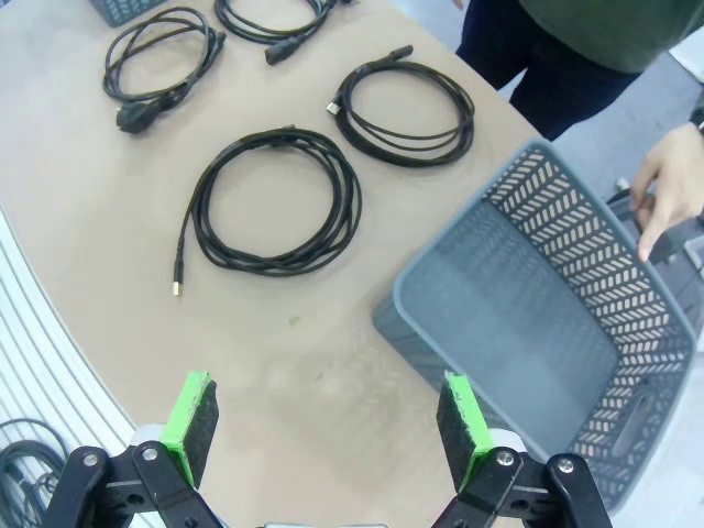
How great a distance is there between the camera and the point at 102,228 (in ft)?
1.204

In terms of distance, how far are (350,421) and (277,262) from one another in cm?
16.9

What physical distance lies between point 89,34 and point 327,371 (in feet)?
1.882

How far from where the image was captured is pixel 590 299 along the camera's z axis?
0.419 meters

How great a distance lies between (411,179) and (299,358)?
0.746ft

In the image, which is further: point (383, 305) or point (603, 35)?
point (603, 35)

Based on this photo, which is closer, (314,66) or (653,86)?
(314,66)

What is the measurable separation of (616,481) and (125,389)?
484 millimetres

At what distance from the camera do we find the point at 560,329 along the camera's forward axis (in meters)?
0.421

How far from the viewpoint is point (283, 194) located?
40.7 centimetres

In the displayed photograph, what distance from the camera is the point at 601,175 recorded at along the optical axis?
1.579 m

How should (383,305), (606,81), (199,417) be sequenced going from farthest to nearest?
(606,81), (383,305), (199,417)

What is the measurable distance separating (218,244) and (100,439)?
339mm

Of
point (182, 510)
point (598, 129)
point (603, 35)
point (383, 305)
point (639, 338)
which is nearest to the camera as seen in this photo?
point (182, 510)

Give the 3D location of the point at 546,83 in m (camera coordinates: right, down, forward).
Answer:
(0.382, -0.377, 0.662)

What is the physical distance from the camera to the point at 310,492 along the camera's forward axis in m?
0.343

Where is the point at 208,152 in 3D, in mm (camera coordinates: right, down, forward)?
(-157, -133, 405)

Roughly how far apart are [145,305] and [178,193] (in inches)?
4.80

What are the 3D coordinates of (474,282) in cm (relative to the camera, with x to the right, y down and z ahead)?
(13.1, 0.9, 41.5)

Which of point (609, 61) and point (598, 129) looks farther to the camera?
point (598, 129)

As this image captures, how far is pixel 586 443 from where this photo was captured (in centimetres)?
36.7

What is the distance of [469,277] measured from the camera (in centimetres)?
41.5

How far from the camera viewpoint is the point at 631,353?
406mm
